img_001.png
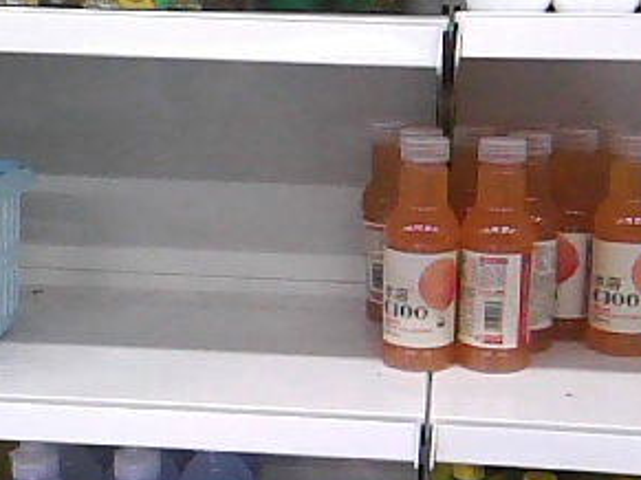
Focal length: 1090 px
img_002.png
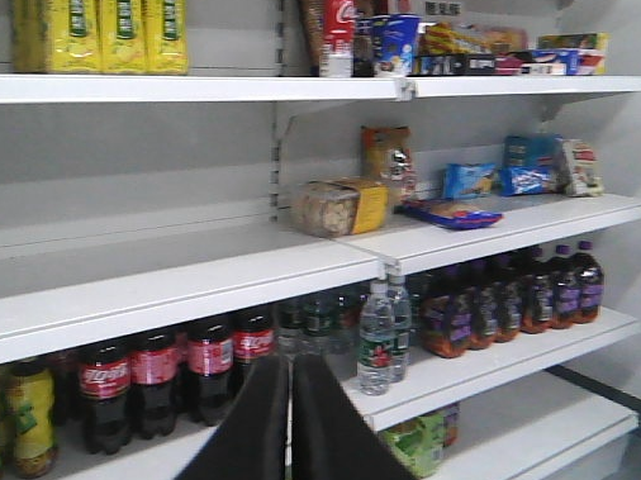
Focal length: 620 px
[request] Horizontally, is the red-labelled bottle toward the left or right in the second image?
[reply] Left.
